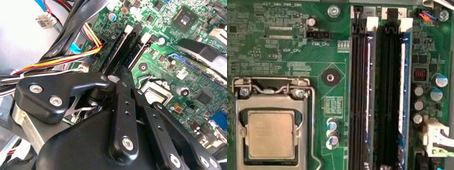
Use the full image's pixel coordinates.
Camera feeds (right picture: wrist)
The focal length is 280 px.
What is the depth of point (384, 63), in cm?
18.1
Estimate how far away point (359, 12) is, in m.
0.178
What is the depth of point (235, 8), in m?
0.180
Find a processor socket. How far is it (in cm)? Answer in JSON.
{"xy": [271, 135], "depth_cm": 18.1}
